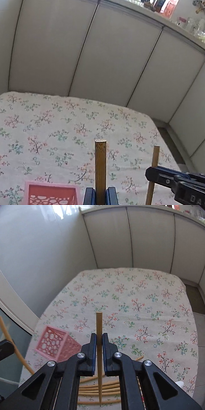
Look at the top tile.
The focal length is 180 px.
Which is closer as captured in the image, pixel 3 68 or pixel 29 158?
pixel 29 158

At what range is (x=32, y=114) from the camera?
1.632 ft

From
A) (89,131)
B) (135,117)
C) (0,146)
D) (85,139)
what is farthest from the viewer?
(135,117)

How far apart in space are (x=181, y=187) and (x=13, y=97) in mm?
553

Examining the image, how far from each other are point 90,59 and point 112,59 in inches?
5.17

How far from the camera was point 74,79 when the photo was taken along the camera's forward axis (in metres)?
1.078

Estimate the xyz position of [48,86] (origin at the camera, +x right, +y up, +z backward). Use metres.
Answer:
(-0.333, 0.112, -1.074)

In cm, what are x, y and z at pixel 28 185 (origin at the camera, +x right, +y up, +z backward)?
(-10.0, -10.5, -19.9)

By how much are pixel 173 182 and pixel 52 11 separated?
978 millimetres

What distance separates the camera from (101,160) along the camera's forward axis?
0.379 ft

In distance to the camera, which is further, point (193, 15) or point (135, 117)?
point (193, 15)

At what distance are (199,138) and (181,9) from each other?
1209 mm

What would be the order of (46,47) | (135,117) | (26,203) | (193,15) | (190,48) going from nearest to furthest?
(26,203), (135,117), (46,47), (190,48), (193,15)

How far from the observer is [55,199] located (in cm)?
23.0

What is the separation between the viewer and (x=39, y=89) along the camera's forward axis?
42.26 inches

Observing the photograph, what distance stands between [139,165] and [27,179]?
0.999 feet

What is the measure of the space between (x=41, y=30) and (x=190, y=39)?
2.938 feet

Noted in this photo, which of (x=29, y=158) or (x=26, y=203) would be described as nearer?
(x=26, y=203)

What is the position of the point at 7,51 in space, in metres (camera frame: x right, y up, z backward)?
(-0.507, 0.311, -0.842)

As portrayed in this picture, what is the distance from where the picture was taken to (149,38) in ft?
3.291

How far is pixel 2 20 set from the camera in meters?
0.634

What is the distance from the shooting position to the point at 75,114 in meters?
0.563

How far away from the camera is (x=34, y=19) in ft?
2.814
